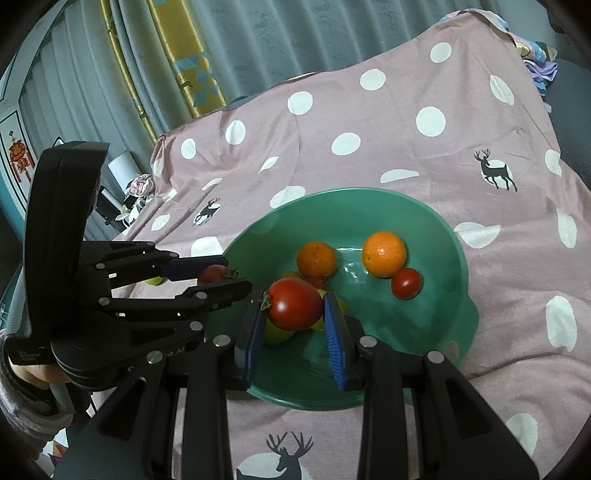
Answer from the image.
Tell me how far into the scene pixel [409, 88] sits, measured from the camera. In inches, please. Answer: approximately 14.9 in
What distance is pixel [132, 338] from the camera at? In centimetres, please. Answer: approximately 8.0 cm
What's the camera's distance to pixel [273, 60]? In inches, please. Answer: approximately 29.2 in
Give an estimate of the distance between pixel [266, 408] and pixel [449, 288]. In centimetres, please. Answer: approximately 16.8 cm
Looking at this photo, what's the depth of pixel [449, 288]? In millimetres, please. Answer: approximately 135 mm
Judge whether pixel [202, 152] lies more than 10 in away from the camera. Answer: yes
